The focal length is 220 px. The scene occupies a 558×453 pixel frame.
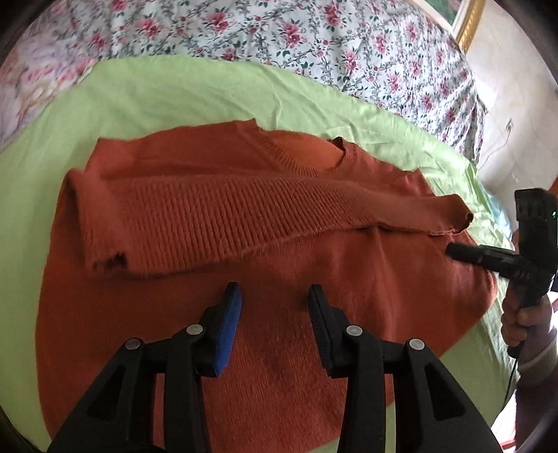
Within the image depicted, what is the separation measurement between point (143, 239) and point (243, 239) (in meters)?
0.059

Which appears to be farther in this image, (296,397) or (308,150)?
(308,150)

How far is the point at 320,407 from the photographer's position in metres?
0.091

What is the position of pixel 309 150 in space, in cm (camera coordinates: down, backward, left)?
(-10.5, -25.5, -4.3)

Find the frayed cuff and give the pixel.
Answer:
(107, 261)

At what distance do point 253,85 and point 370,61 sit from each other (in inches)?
12.27

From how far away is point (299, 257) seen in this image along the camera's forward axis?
5.36 inches

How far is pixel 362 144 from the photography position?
33.8 centimetres

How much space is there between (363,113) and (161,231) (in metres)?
0.468

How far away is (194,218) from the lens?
4.72 inches

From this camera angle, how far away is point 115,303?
3.72 inches

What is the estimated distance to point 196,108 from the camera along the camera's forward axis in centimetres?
24.6

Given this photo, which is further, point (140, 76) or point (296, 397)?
point (140, 76)

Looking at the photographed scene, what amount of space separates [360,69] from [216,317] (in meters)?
0.560

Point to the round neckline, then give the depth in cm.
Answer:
(307, 153), 25.1 cm

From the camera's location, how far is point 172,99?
0.240 meters

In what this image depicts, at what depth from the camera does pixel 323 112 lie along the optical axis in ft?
1.102

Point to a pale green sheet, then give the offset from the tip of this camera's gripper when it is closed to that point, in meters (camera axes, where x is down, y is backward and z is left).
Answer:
(167, 93), offset (-0.243, -0.111, 0.161)

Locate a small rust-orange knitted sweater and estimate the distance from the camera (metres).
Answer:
(216,264), 0.123 metres

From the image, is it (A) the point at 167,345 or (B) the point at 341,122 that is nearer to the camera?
(A) the point at 167,345

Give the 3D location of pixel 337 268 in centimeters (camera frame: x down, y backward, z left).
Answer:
(2.3, -13.7, -4.1)
